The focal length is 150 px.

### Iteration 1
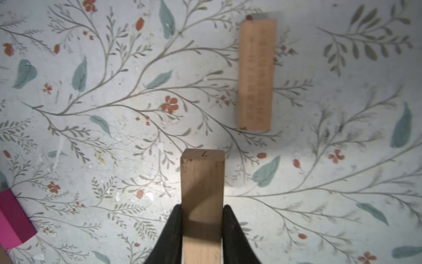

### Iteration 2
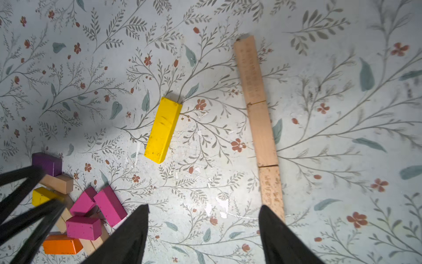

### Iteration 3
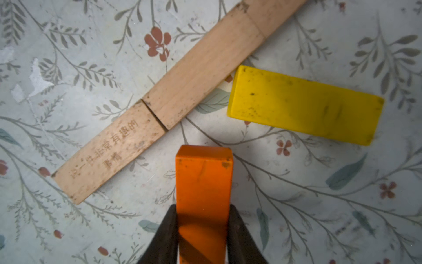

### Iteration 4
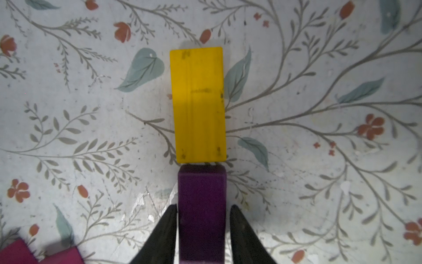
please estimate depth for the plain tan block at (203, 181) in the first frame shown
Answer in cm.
Somewhere near 7.8 centimetres.

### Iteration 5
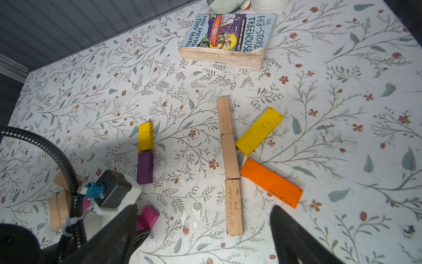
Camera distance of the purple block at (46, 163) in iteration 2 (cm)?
The depth is 28.6 centimetres.

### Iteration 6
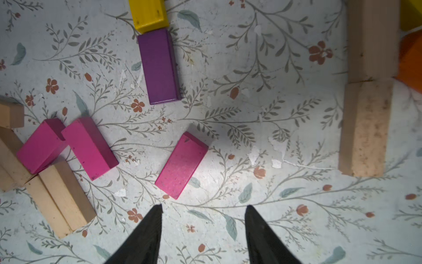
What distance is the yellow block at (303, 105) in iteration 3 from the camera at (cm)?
It's 9.0 centimetres away.
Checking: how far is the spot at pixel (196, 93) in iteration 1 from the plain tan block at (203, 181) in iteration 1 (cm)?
About 7.8 centimetres, straight-line.
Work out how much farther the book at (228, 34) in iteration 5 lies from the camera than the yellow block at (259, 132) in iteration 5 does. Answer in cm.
7.2 centimetres farther.
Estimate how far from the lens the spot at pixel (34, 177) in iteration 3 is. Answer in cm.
About 11.0 centimetres.
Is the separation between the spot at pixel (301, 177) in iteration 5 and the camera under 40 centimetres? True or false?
True.
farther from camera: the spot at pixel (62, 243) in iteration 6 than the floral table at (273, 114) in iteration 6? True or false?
True.
